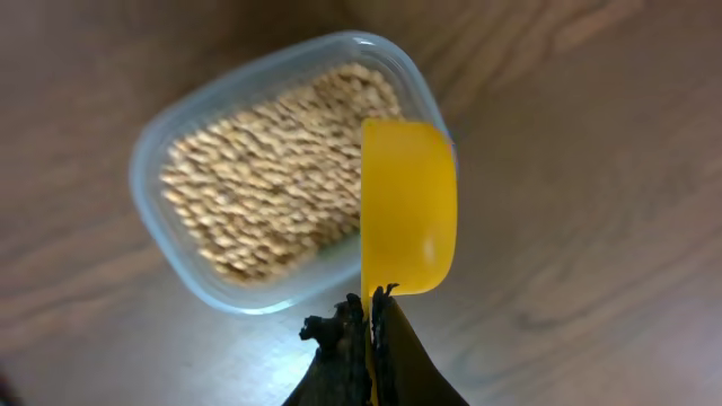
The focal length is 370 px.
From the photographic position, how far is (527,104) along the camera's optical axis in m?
0.298

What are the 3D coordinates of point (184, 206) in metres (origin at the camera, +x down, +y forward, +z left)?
(0.003, 0.191, 0.091)

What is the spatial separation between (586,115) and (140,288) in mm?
372

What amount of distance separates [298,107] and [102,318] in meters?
0.189

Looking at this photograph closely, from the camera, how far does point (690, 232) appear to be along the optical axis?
0.350 meters

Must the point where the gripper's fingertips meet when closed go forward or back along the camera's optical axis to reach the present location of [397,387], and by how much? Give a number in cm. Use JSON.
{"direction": "back", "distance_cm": 3.6}

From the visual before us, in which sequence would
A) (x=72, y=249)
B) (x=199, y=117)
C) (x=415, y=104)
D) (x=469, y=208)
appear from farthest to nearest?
1. (x=469, y=208)
2. (x=72, y=249)
3. (x=415, y=104)
4. (x=199, y=117)

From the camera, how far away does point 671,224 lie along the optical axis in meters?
0.344

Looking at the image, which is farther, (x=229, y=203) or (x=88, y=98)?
(x=88, y=98)

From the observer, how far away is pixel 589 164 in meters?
0.317

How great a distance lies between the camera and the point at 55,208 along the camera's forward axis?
227 millimetres

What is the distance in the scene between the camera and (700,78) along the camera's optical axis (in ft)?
1.109

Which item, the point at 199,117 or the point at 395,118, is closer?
the point at 199,117

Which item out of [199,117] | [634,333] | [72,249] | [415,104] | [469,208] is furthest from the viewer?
[634,333]

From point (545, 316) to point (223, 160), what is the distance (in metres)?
0.295

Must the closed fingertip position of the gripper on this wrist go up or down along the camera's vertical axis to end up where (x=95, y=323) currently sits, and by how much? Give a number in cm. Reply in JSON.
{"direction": "down", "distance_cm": 4.5}

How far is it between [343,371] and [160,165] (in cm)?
15.9

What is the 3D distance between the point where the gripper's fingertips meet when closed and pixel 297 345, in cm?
19.6

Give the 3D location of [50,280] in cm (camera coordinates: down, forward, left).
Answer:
(5.0, 22.9, 19.4)

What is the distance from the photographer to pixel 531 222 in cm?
30.9

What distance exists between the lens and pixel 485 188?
0.971 ft

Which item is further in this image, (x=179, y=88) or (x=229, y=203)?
(x=179, y=88)

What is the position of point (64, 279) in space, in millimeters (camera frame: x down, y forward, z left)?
(50, 231, 187)

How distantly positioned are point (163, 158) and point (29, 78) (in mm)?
118

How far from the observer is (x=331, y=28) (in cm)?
25.6

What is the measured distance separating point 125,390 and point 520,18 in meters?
0.400

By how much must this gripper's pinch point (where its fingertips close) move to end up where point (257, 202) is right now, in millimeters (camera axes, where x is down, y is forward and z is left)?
(-34, 112, 56)
